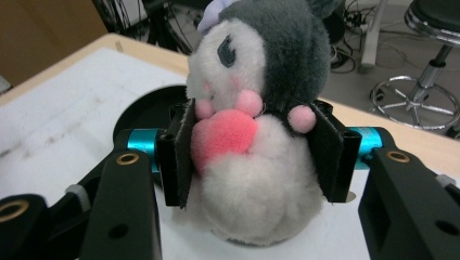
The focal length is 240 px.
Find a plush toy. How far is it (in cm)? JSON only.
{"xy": [259, 63], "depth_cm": 9.2}
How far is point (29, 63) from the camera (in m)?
1.36
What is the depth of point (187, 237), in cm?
25.2
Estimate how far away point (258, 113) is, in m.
0.10
